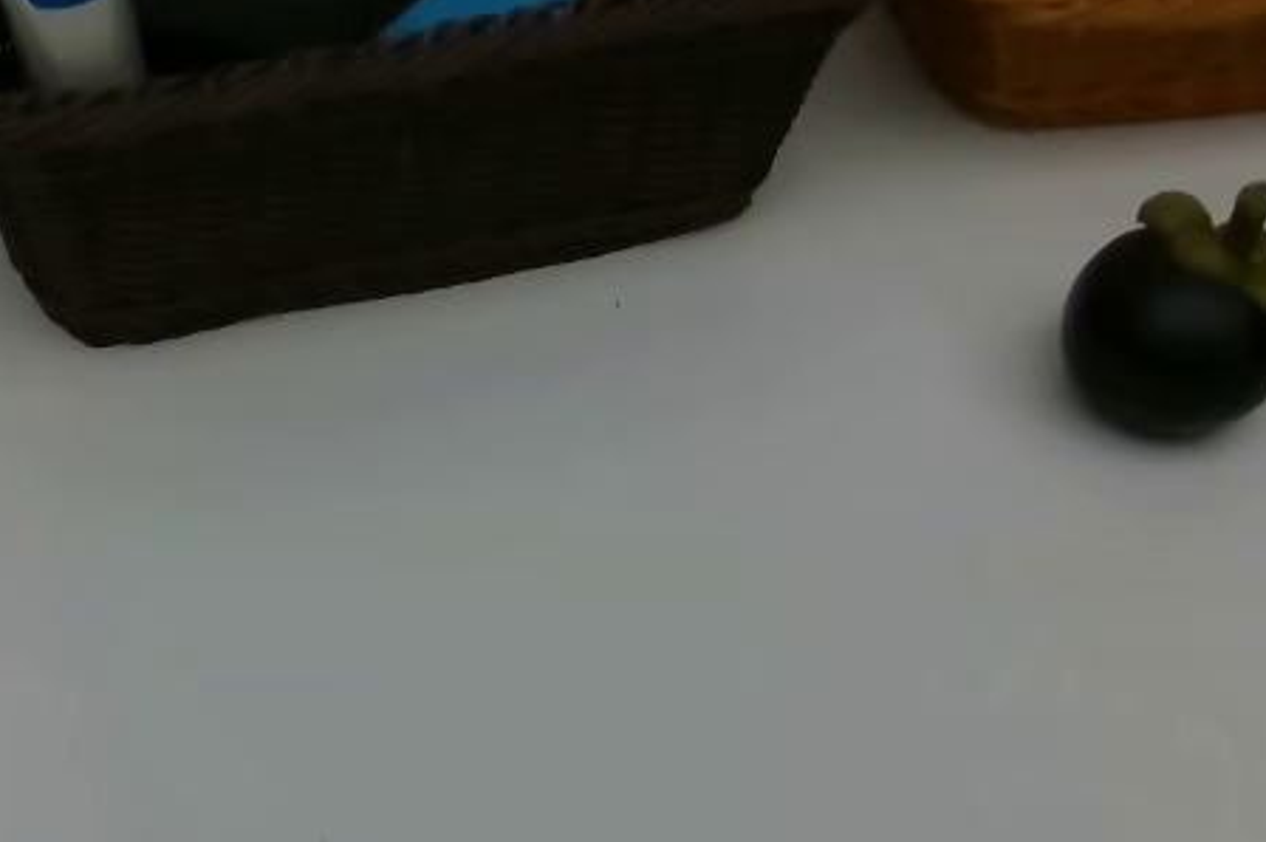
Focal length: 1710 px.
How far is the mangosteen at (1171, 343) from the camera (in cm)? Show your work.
Physical span ≈ 6.8 cm
Edge pixels: (1171, 193), (1171, 439)
Span in pixels = 439 − 193 = 246 px
Depth = focal length × physical span ÷ span in pixels = 1710 × 6.8 ÷ 246 = 47.3 cm
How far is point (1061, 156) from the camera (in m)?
0.584
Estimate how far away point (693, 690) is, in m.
0.449
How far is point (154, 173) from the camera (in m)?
0.459
